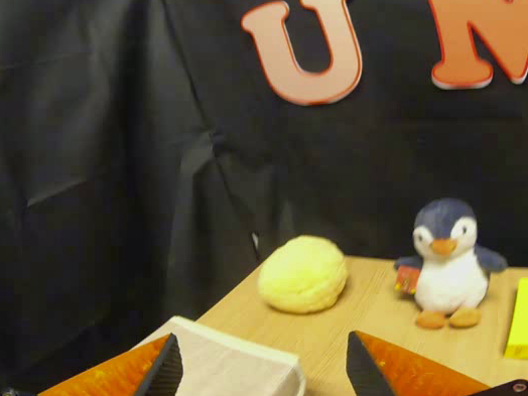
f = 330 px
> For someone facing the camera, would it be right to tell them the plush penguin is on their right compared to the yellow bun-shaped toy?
no
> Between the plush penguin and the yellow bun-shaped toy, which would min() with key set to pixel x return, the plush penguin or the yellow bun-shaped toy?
the yellow bun-shaped toy
